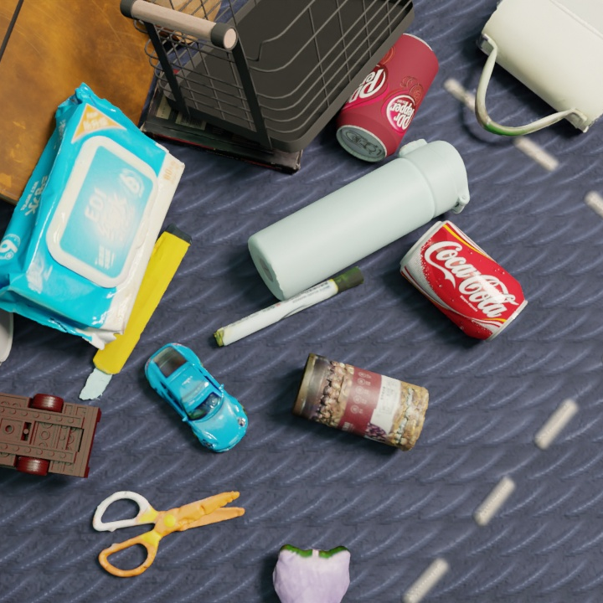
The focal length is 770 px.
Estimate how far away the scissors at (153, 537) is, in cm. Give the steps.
Opposite edges: (93, 514), (243, 514)
Physical span across the view ≈ 12.5 cm
Apparent span = 243 - 93 = 150 px
Depth = focal length × physical span / apparent span = 770 × 12.5 / 150 = 64.2 cm
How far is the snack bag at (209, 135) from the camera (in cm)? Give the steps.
Opposite edges: (150, 96), (296, 171)
Physical span across the view ≈ 15.8 cm
Apparent span = √((296 - 150)² + (171 - 96)²) = 164 px
Depth = focal length × physical span / apparent span = 770 × 15.8 / 164 = 74.2 cm
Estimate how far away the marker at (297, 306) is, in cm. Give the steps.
Opposite edges: (215, 341), (362, 273)
Physical span across the view ≈ 14.6 cm
Apparent span = √((362 - 215)² + (341 - 273)²) = 162 px
Depth = focal length × physical span / apparent span = 770 × 14.6 / 162 = 69.4 cm
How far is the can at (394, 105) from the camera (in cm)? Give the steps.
Opposite edges: (417, 36), (355, 157)
Physical span across the view ≈ 12.9 cm
Apparent span = √((417 - 355)² + (157 - 36)²) = 136 px
Depth = focal length × physical span / apparent span = 770 × 12.9 / 136 = 73.0 cm
